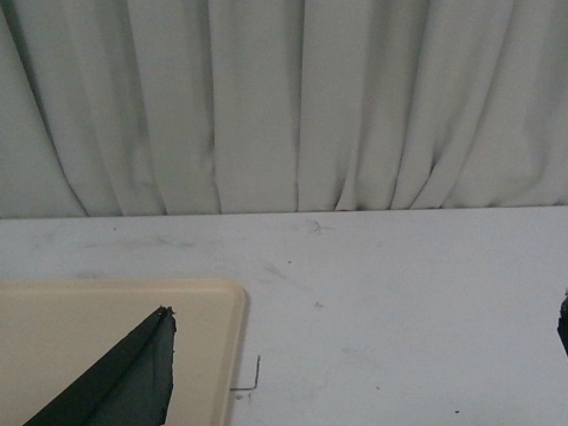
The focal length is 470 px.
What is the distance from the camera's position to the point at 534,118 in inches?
21.48

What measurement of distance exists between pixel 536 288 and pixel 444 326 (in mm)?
126

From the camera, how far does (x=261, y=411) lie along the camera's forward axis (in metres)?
0.382

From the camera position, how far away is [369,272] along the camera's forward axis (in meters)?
0.530

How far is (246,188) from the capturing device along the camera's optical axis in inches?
23.88

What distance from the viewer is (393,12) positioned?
479 millimetres

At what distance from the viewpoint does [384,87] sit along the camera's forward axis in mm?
525

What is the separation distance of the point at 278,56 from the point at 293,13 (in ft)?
0.149

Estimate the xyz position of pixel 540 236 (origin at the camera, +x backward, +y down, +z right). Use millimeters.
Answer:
(-574, 30, 321)

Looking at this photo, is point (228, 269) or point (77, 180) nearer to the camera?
point (228, 269)

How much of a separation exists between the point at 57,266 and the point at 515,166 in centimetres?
57.0

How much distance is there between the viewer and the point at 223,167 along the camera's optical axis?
0.580 meters

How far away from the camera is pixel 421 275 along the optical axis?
20.48 inches

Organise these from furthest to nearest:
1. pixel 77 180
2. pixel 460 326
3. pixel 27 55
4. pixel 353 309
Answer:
pixel 77 180 > pixel 27 55 > pixel 353 309 > pixel 460 326

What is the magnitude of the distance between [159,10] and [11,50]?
171 millimetres

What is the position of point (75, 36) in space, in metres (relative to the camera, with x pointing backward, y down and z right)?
(-0.469, -0.174, -0.205)

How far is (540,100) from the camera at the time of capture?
53.2cm

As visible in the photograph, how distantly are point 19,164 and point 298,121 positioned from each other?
340 millimetres

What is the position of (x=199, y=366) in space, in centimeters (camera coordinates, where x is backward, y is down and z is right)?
(-42.5, 13.6, -7.4)

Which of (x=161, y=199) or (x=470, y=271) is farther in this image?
(x=161, y=199)

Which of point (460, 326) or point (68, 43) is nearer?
point (460, 326)

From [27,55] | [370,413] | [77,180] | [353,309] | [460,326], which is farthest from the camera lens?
[77,180]

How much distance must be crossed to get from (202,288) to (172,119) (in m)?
0.191
